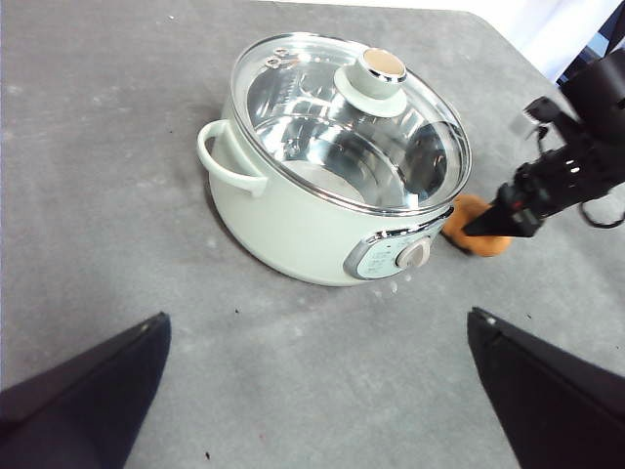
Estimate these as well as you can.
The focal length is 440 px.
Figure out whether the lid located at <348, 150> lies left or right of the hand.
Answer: Confirmed: right.
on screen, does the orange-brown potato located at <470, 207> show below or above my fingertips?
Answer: The orange-brown potato located at <470, 207> appears above the fingertips in the image.
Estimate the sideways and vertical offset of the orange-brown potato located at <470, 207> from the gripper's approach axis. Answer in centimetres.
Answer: Move 17.8 centimetres right and 8.2 centimetres down.
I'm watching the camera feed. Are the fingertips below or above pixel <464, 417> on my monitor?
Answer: In the photo, the fingertips are above pixel <464, 417>.
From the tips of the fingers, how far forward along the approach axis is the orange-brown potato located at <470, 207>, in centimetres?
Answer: 39.1 centimetres or so.
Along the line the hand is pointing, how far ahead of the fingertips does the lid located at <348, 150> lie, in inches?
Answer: Something like 16.2 inches.
